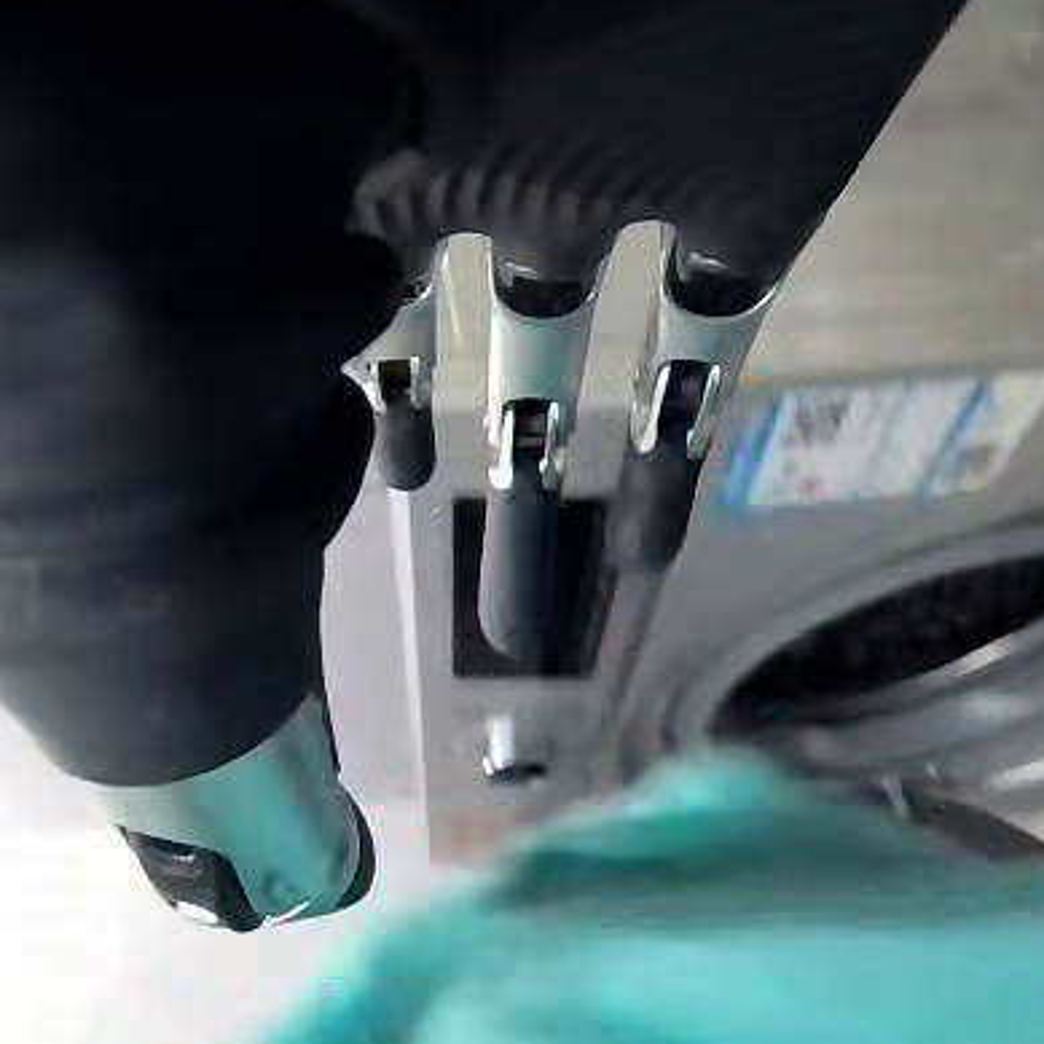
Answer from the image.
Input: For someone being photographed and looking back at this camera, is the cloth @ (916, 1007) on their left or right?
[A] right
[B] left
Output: [B] left
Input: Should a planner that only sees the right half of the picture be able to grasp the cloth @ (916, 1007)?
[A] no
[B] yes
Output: [B] yes
